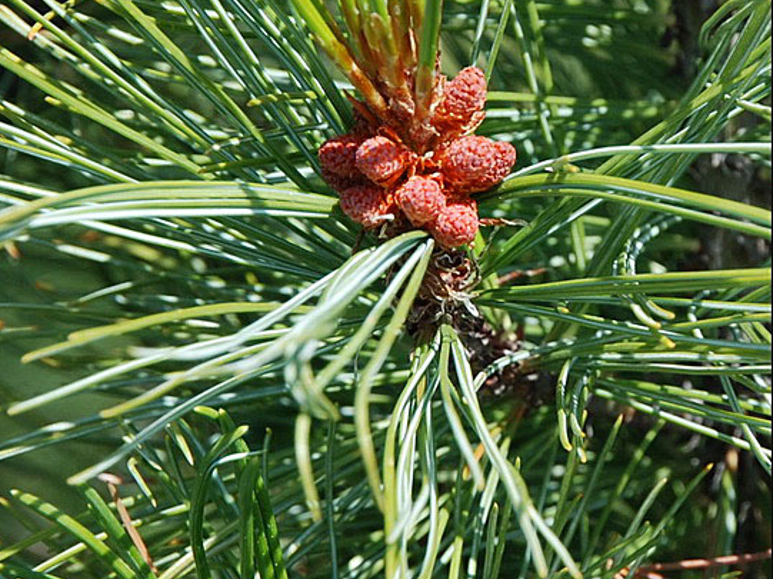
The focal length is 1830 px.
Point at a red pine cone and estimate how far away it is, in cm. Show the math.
Pixel: (476, 162)
Edge pixels: (442, 166), (515, 157)
Apparent span = √((515 − 442)² + (166 − 157)²) = 74 px
Real span ≈ 1.2 cm
Depth = focal length × real span ÷ apparent span = 1830 × 1.2 ÷ 74 = 29.7 cm
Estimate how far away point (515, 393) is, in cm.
36.5
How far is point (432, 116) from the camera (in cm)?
30.6
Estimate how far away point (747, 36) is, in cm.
29.3
